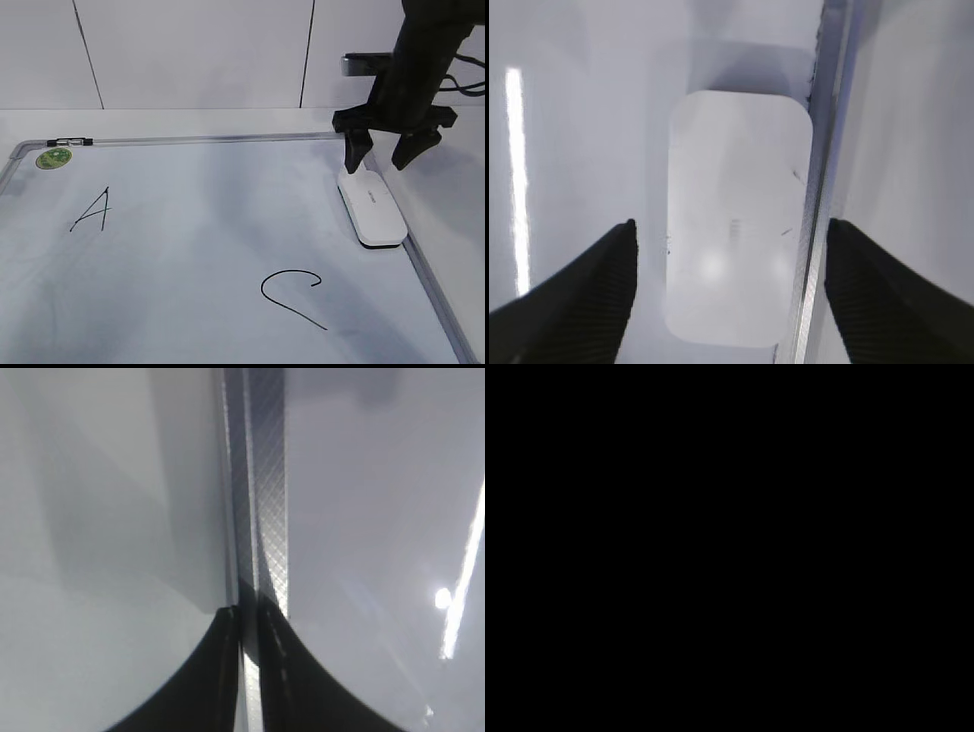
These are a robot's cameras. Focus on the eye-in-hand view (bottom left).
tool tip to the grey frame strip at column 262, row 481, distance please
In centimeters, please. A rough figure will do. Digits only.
5

